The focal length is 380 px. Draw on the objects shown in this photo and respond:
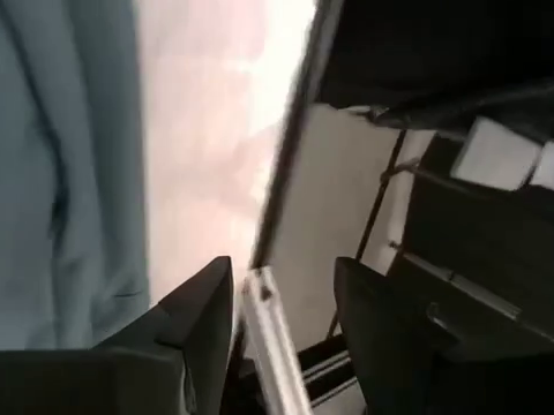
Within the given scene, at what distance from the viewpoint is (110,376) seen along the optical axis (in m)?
0.034

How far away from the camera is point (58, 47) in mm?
126

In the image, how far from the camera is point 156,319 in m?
0.067

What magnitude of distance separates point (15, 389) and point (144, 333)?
0.091 ft

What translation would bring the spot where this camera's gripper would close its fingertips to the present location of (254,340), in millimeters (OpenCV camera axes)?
(-16, 62, 118)

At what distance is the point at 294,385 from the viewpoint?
0.719 ft

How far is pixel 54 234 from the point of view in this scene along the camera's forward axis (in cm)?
15.2

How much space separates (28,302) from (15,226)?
39 millimetres

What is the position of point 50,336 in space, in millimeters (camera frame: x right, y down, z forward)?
(-110, 62, 171)

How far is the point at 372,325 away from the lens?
3.21 inches

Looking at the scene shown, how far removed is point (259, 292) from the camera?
0.232m

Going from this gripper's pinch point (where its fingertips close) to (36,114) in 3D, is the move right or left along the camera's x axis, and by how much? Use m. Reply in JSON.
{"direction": "left", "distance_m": 0.091}

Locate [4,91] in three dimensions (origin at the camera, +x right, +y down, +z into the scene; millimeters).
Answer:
(-94, -40, 120)

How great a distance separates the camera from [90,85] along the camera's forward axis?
0.459 ft

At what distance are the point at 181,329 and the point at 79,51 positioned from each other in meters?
0.119

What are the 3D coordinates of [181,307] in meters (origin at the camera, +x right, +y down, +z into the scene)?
(-0.019, 0.020, 0.072)

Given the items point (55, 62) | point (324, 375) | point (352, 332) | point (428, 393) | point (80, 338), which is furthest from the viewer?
point (324, 375)

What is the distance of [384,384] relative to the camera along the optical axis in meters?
0.077

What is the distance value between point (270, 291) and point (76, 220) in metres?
0.124

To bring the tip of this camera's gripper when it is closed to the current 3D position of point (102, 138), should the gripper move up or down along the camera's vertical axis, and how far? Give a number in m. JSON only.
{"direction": "up", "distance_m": 0.049}

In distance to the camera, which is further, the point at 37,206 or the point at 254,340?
the point at 254,340

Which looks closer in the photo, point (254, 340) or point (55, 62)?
point (55, 62)

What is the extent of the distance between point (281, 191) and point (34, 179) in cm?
13.6

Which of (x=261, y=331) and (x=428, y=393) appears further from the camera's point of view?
(x=261, y=331)

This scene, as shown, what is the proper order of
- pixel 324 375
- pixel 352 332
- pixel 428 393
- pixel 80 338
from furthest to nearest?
pixel 324 375 → pixel 80 338 → pixel 352 332 → pixel 428 393

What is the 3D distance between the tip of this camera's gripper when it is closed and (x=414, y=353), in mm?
50

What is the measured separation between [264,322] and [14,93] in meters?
0.173
